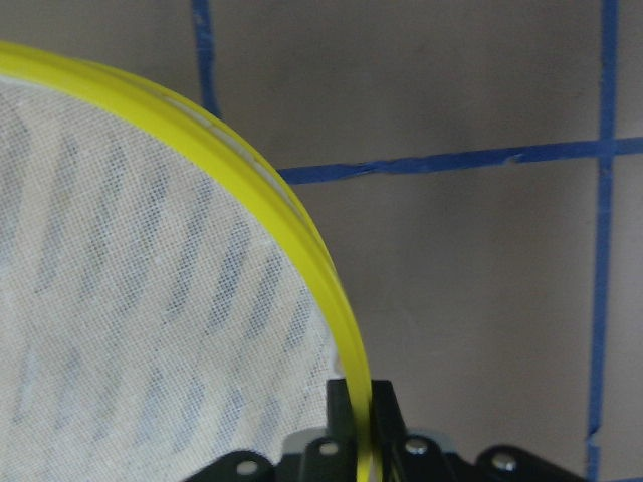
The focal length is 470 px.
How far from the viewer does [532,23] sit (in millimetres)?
272

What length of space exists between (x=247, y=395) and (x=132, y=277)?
0.057m

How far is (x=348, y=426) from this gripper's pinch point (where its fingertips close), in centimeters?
3.4

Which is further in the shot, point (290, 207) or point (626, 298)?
point (626, 298)

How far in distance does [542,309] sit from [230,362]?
0.740 feet

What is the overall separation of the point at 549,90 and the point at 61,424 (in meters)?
0.299

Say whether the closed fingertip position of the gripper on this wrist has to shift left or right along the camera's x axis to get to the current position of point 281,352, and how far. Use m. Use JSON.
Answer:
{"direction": "left", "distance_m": 0.026}

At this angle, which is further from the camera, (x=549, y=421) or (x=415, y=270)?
(x=549, y=421)

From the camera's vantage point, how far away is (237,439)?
0.551 ft

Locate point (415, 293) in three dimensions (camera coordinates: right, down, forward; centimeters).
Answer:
(5.9, 3.4, 30.0)

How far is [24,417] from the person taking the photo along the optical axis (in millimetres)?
164

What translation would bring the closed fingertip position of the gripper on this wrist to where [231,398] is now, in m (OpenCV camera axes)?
(-0.044, -0.002, 0.005)

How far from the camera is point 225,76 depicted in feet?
0.890

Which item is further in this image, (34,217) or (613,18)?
(613,18)

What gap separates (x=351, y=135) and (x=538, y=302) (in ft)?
0.534

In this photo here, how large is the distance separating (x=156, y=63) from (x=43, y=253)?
158 millimetres

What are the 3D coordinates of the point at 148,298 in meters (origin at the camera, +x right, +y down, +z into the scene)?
(-0.059, 0.019, 0.156)

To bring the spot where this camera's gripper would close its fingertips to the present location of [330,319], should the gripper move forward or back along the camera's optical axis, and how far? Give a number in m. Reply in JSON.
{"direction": "back", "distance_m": 0.029}

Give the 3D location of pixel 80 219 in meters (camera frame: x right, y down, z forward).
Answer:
(-0.077, -0.007, 0.148)

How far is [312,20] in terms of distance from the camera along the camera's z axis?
0.878 feet

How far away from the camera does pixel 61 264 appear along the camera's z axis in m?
0.153

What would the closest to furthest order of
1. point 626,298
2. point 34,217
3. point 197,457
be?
point 34,217 → point 197,457 → point 626,298

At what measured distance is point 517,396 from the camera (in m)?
0.315

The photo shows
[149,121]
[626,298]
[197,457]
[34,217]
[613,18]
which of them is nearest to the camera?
[149,121]

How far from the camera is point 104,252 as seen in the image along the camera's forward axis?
152 millimetres

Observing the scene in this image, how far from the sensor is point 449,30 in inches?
10.68
